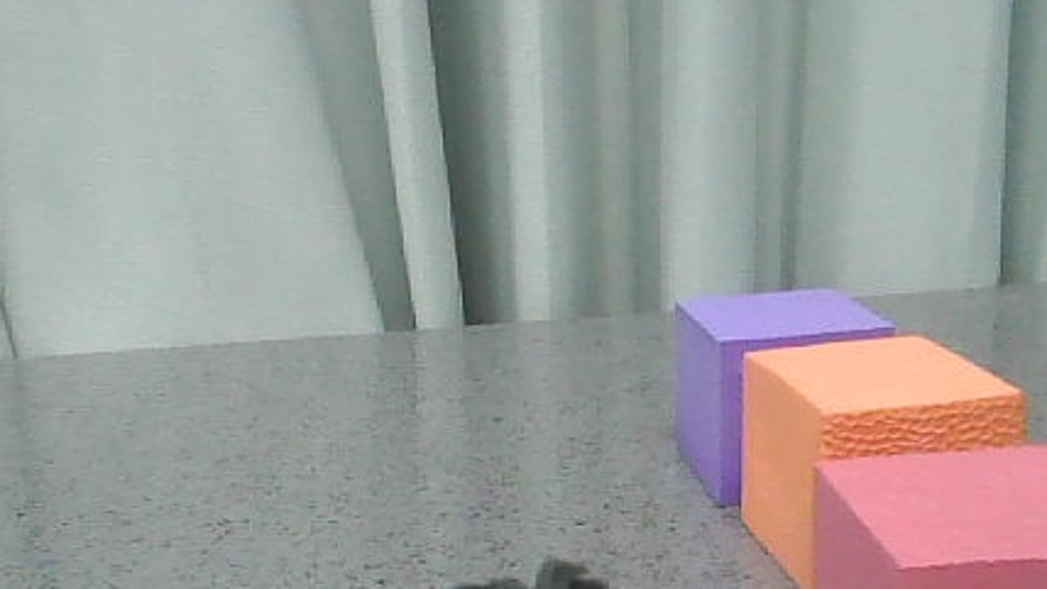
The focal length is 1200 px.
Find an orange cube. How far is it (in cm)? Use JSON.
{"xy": [901, 394], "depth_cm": 33.5}
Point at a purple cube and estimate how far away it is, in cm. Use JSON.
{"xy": [722, 328], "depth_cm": 41.3}
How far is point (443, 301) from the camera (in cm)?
67.0
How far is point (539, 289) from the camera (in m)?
0.678
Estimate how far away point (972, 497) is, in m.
0.268
